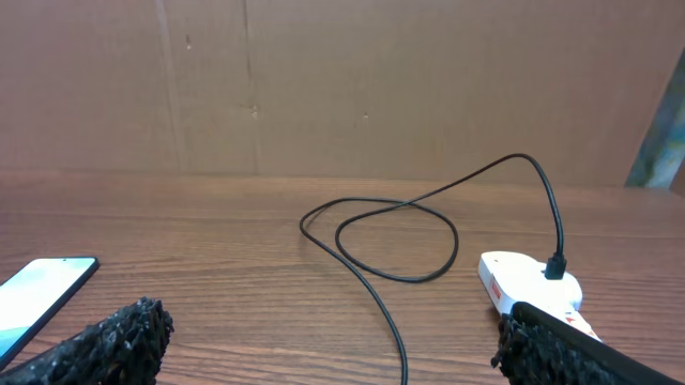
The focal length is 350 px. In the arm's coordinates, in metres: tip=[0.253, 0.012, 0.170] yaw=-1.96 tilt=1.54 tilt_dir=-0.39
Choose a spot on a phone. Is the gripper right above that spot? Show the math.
Phone: at (39, 289)
Where the gripper would land: below the picture
Error right in the picture ~ -0.306 m
Error up in the picture ~ 0.196 m
Picture right, in the arm's axes = (cos(yaw), sin(yaw)) = (cos(-1.96), sin(-1.96)) = (-0.379, -0.925)
Picture up, in the arm's axes = (-sin(yaw), cos(yaw)) = (0.925, -0.379)
Move = error right * picture right + error up * picture up = -0.306 * (-0.379, -0.925) + 0.196 * (0.925, -0.379) = (0.297, 0.209) m
New position = tip + move = (0.253, 0.012) + (0.297, 0.209) = (0.550, 0.221) m
Distance to move = sqrt(0.297**2 + 0.209**2) = 0.363 m
Lined up (within 0.02 m)? 0.363 >= 0.02, so no
